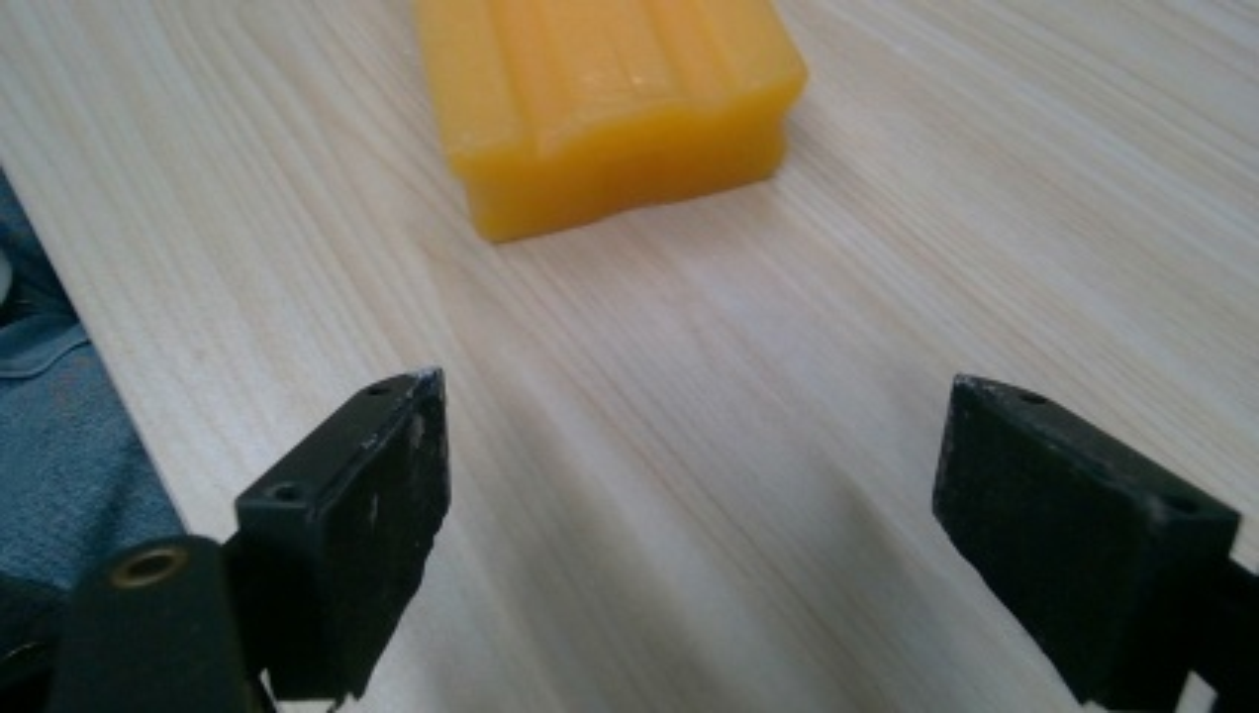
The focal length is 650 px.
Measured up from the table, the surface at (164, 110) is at 0.0 inches.
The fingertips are 0.7 inches off the table.
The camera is 4.9 inches above the table.
